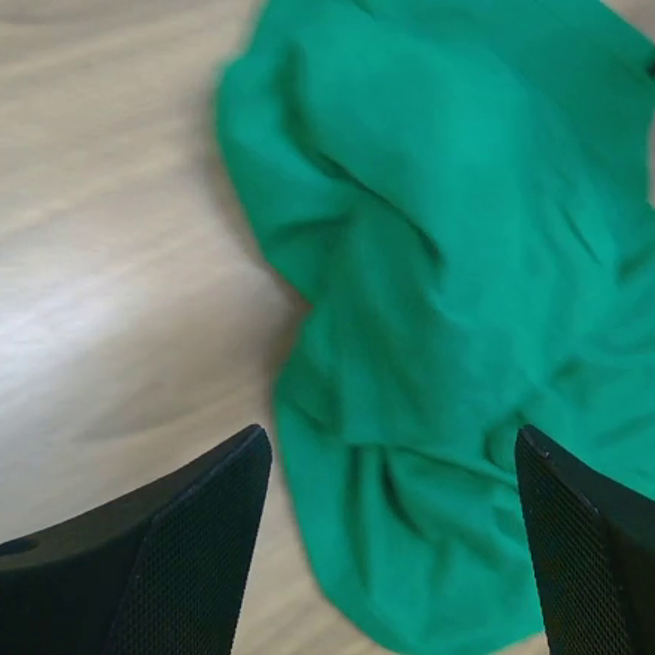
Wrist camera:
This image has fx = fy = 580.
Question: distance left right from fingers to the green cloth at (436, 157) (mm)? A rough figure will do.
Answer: 14 millimeters right.

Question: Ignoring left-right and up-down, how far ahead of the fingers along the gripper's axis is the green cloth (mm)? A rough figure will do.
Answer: Approx. 98 millimeters.

